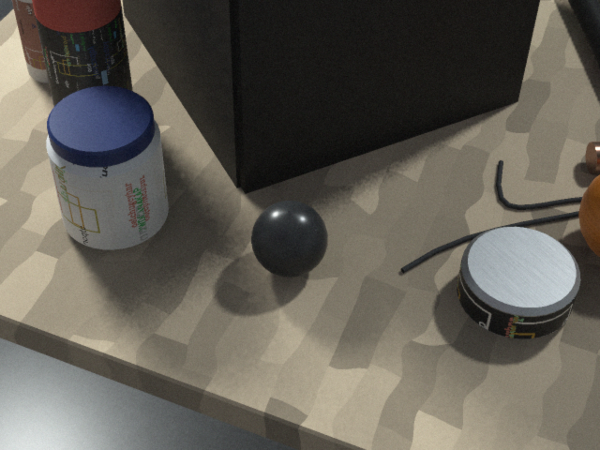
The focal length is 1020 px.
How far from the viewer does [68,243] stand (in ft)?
2.591

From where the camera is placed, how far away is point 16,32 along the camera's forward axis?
97.4 centimetres

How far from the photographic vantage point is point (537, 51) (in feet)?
3.169

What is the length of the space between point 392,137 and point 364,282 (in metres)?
0.157

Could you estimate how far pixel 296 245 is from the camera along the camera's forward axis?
730mm

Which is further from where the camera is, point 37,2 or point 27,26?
point 27,26

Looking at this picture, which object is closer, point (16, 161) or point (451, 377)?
point (451, 377)

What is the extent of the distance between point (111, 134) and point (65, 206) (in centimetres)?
7.5

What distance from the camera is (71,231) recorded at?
30.69 inches

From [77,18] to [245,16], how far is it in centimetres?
14.5

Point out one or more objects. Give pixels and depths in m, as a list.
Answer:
- ball (289,238): 0.729 m
- jar (108,167): 0.723 m

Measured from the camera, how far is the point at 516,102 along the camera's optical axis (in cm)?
91.3

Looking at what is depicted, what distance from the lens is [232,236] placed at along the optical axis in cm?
79.7

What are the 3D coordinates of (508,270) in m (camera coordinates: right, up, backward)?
(0.149, -0.032, -0.730)

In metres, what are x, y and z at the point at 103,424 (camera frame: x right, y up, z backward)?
(-0.268, -0.272, -1.400)

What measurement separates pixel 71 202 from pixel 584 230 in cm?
38.0

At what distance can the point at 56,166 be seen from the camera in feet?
2.400

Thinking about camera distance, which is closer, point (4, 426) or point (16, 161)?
point (16, 161)
